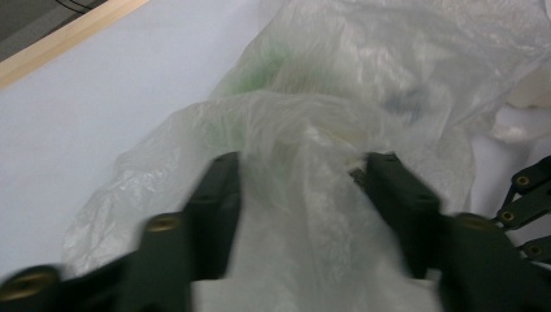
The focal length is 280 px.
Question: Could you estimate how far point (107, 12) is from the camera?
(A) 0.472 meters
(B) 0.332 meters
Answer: (B)

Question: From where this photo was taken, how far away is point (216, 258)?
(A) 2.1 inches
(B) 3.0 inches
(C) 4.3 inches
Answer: (B)

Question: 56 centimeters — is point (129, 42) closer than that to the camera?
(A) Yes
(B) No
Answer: (A)

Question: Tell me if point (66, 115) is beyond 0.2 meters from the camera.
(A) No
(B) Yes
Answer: (B)

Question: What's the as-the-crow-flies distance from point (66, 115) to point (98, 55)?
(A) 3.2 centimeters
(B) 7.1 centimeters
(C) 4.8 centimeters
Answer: (B)

